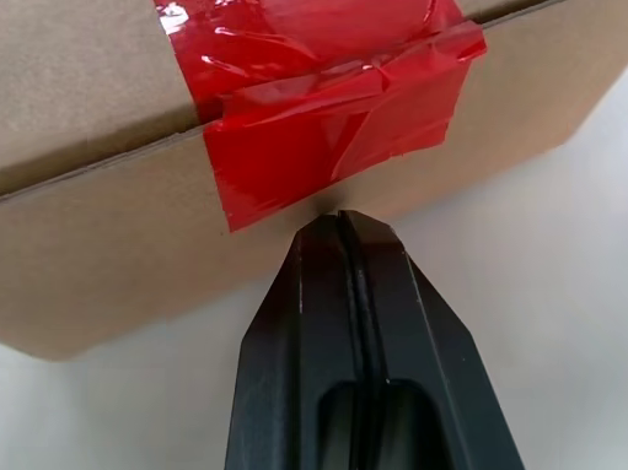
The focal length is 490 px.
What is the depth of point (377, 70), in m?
0.067
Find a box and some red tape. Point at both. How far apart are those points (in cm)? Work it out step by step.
Box: pixel (79, 228), depth: about 6.7 cm
Red tape: pixel (325, 50), depth: about 6.7 cm
Difference across the image: about 4.2 cm
Depth difference = 6.7 - 6.7 = 0.0 cm
Straight-line distance = sqrt(difference across the image^2 + depth difference^2) = sqrt(4.2^2 + 0.0^2) = 4.2 cm
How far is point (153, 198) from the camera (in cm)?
6.8
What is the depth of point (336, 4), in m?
0.070
